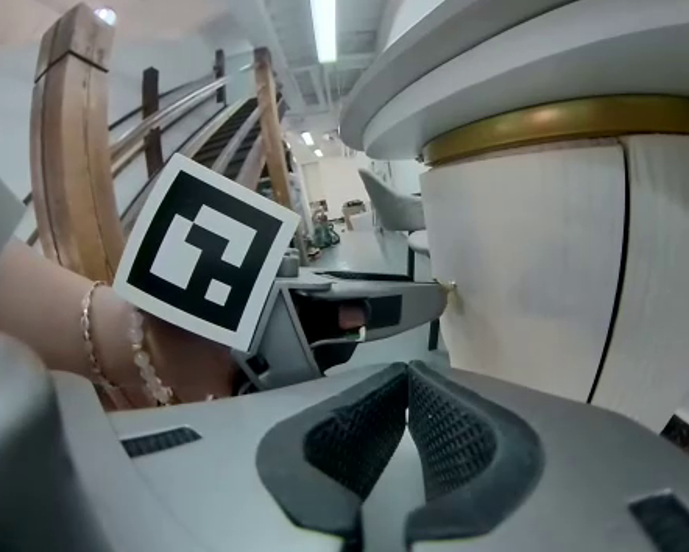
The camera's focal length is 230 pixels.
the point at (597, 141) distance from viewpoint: 3 in
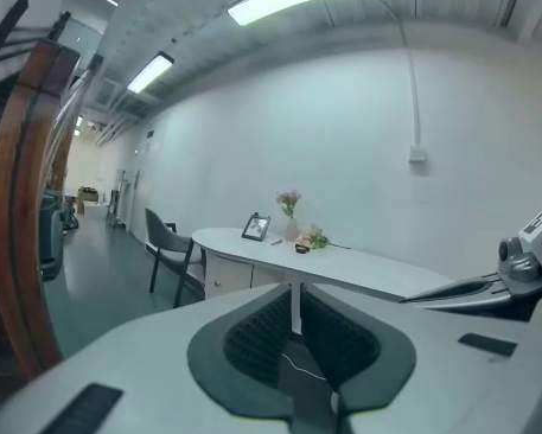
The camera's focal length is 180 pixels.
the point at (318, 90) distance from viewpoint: 46 in
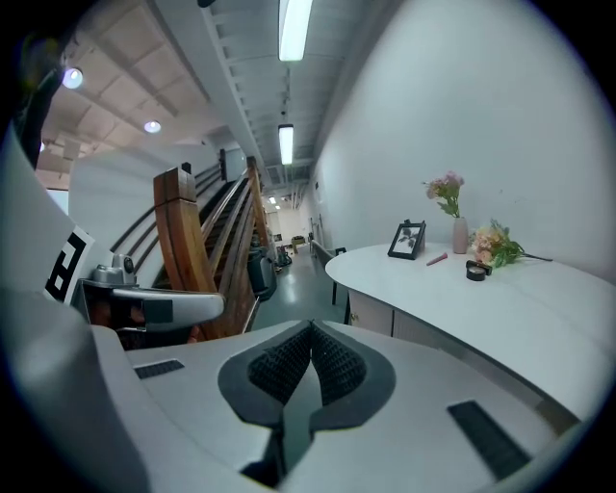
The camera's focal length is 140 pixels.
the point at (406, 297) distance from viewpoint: 11 in
